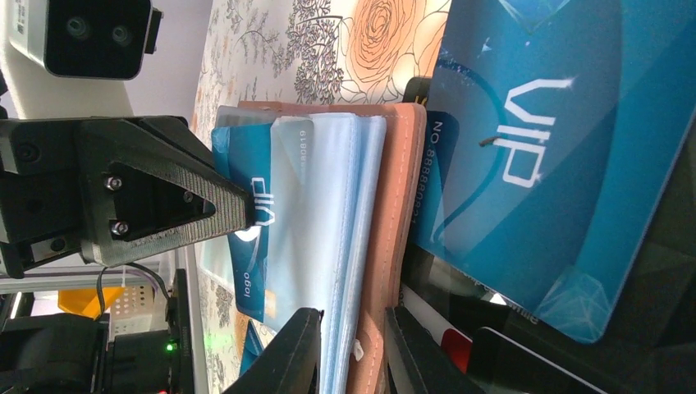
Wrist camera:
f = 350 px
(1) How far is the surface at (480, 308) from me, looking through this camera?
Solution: The depth is 7.5 cm.
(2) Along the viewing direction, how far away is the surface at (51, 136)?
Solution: Estimated at 14.1 cm.
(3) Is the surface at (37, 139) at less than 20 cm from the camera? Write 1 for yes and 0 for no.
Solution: 1
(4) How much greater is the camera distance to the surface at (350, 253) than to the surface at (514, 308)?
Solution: Roughly 3.1 cm farther from the camera.
